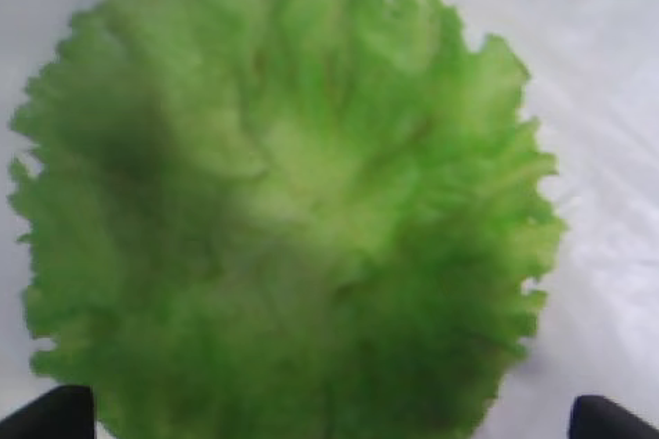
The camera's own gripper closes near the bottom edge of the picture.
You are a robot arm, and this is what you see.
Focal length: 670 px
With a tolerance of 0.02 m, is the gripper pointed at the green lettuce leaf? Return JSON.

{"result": false}

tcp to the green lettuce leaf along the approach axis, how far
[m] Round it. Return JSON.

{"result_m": 0.03}

